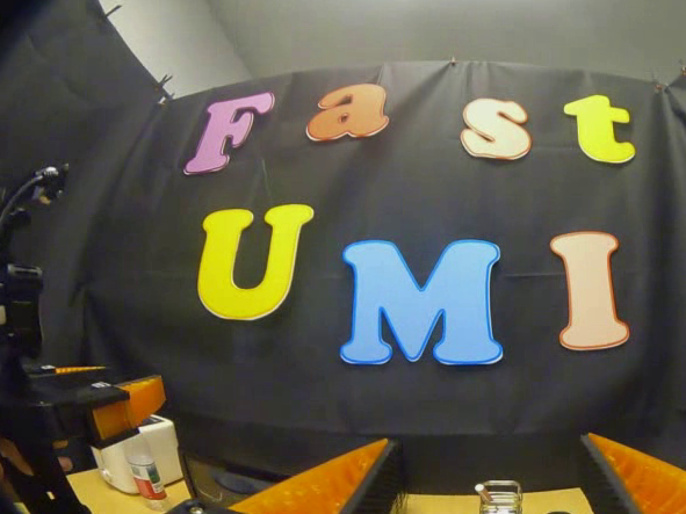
The range from the camera to the surface at x=585, y=88 is 0.901 metres.
Between the surface at x=194, y=217 and the surface at x=467, y=438, the lens is nearest to the surface at x=467, y=438.
The direct distance between the surface at x=194, y=217 and the surface at x=557, y=36 works out to 2.267 metres.
